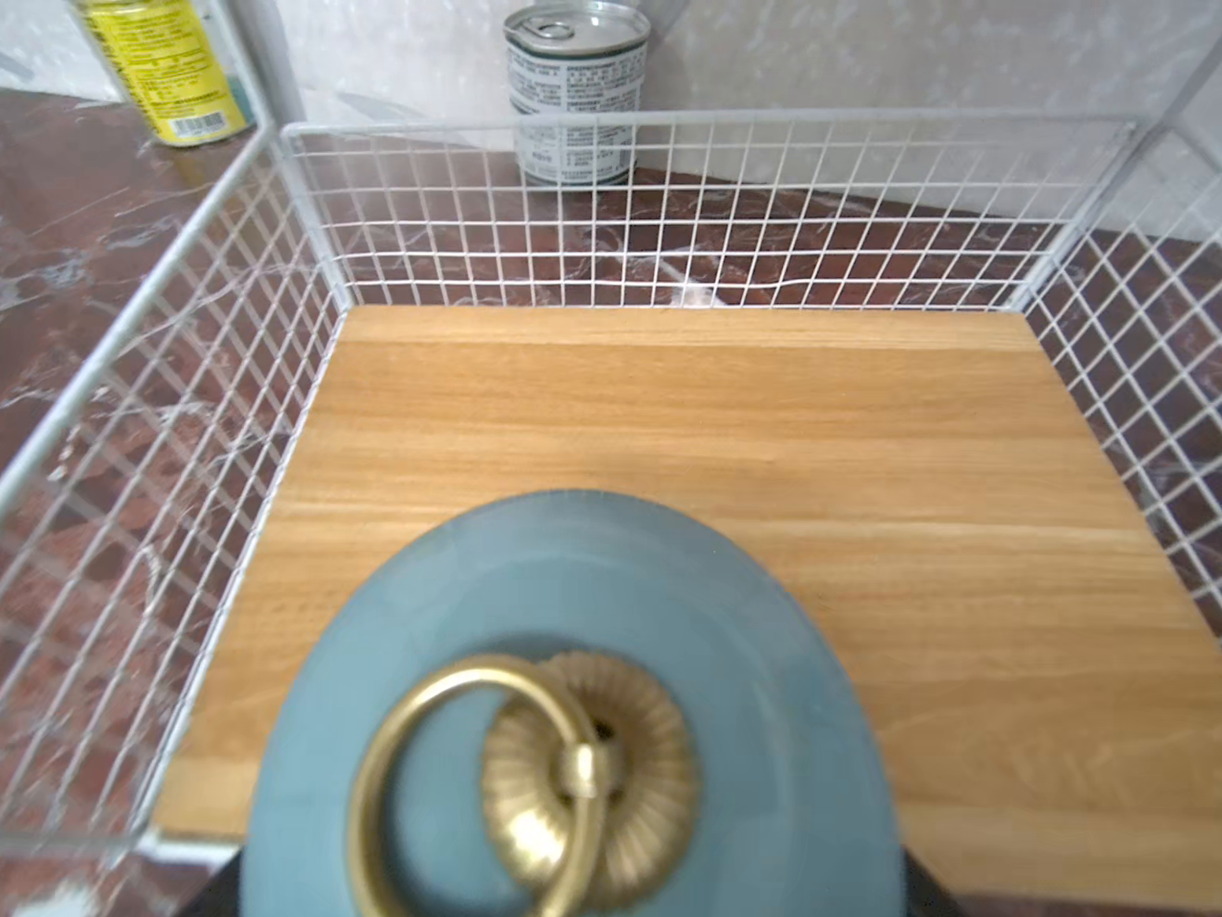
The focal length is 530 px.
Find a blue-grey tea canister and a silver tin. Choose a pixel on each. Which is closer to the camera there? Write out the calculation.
Blue-grey tea canister: pixel (566, 620), depth ≈ 6.5 cm
Silver tin: pixel (577, 90), depth ≈ 26.4 cm
Comparison: 6.5 < 26.4
Closer: blue-grey tea canister
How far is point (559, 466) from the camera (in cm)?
19.0
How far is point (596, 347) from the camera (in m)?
0.22
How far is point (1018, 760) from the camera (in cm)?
13.7
